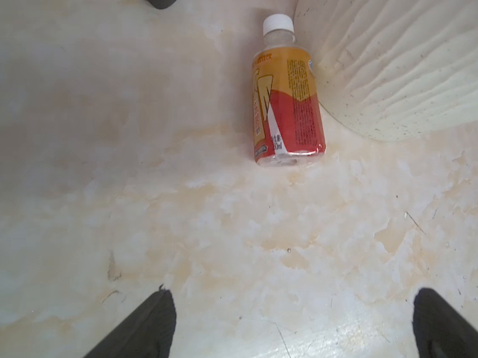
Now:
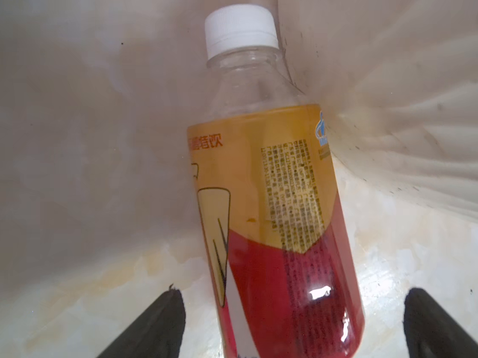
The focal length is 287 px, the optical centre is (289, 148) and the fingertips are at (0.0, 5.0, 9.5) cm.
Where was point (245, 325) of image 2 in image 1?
[275, 123]
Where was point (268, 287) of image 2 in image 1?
[286, 109]
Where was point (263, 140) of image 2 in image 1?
[288, 56]
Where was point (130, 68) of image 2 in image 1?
[224, 41]
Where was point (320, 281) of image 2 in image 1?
[306, 114]
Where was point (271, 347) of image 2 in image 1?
[285, 131]
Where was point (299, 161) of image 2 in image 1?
[301, 67]
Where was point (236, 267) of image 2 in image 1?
[273, 102]
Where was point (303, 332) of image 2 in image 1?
[299, 131]
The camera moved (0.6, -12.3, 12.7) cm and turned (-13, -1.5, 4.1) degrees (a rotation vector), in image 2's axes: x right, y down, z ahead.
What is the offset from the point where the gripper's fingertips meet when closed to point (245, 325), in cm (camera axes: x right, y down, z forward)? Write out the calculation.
In image 1: (275, 123)
Lens distortion: small
With the camera's turn undone = (275, 123) rotated by (13, 1.5, -4.1) degrees = (278, 56)
Parallax in y = 56 - 325 = -269 px
Pixels from centre = 56 - 148 = -92 px
Depth = (focal length * move down - pixels from centre * move ahead) / parallax = (287 * (-12.3) - (-92) * 12.7) / (-269) = (-3530.1 - (-1168.4)) / (-269) = -2361.7 / (-269) = 8.8 cm
Right of the camera: about -1.3 cm
Down from the camera: about 5.1 cm
From the fingertips = (right, down, depth) - fingertips = (-1.3, 5.1, 8.8) - (0.0, 5.0, 9.5) = (-1.3, 0.1, -0.7) cm
Between the fingers? yes
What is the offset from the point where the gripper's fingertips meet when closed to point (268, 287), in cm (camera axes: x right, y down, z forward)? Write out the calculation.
In image 1: (286, 109)
Lens distortion: small
With the camera's turn undone = (286, 109) rotated by (13, 1.5, -4.1) degrees = (288, 39)
Parallax in y = 39 - 287 = -248 px
Pixels from centre = 39 - 148 = -109 px
Depth = (focal length * move down - pixels from centre * move ahead) / parallax = (287 * (-12.3) - (-109) * 12.7) / (-248) = (-3530.1 - (-1384.3)) / (-248) = -2145.8 / (-248) = 8.7 cm
Right of the camera: about -0.6 cm
Down from the camera: about 3.9 cm
From the fingertips = (right, down, depth) - fingertips = (-0.6, 3.9, 8.7) - (0.0, 5.0, 9.5) = (-0.6, -1.1, -0.8) cm
Between the fingers? maybe
